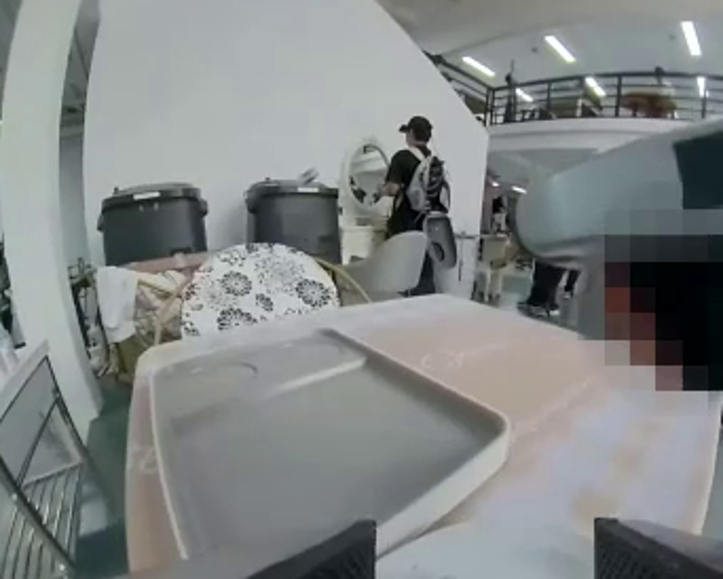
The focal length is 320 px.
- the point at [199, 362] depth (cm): 37.1
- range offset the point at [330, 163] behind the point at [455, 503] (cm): 269.7
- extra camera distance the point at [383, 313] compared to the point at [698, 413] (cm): 39.7
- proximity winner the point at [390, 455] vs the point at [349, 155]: point at [390, 455]
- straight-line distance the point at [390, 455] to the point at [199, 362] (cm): 26.6
